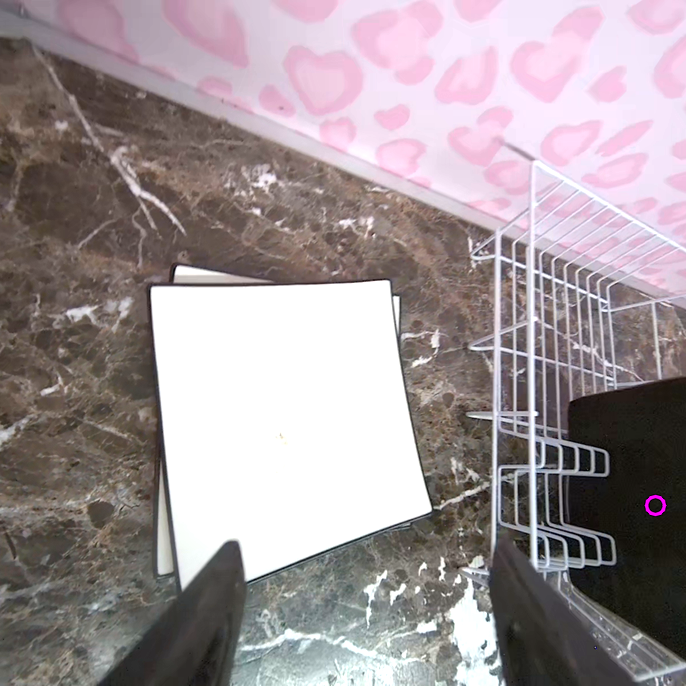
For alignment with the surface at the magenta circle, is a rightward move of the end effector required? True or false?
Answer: true
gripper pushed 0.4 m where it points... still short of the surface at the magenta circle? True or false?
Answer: false
